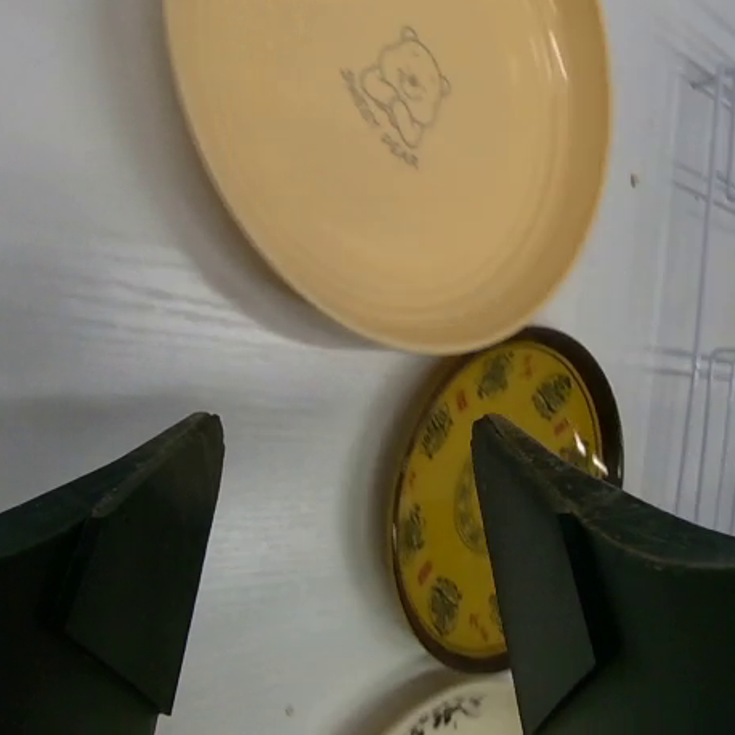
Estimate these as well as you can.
Query: With respect to the gripper, is the orange-yellow plate near <384, 125> located on the left or on the right?
Result: Right.
Query: Should the jaws be shifted right to match up with the brown-and-gold plate near <445, 503>?
Result: Yes.
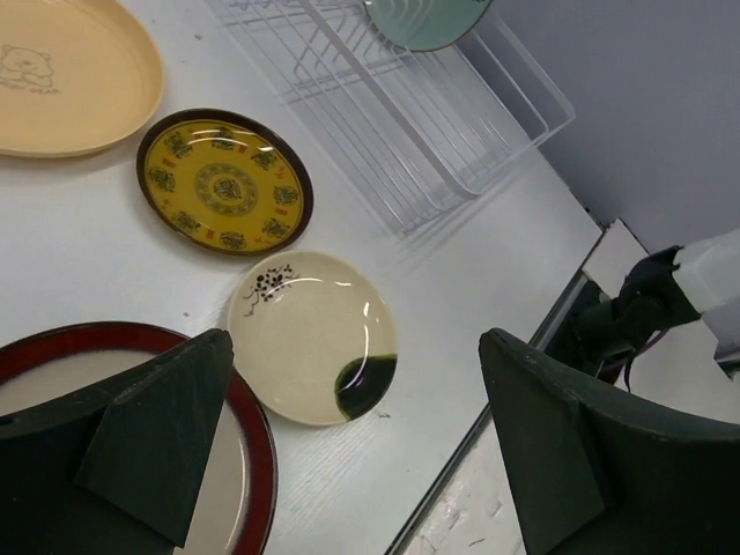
Query: With respect to the gripper, is the red-rimmed plate near <258, 463> located on the left or on the right?
Result: Left.
Query: Should the jaws be shifted right to match up with the patterned plate near <226, 179>?
Result: No.
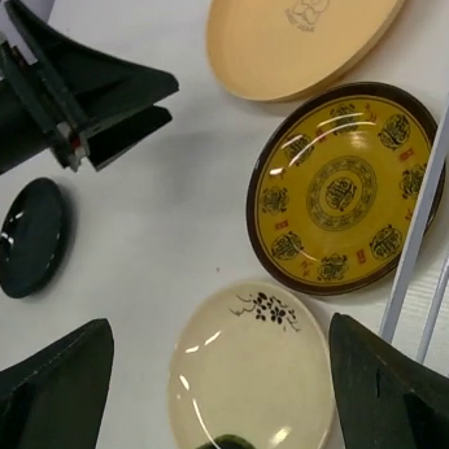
Query: With respect to the gripper, is the cream plate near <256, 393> located on the left or on the right?
Result: Right.
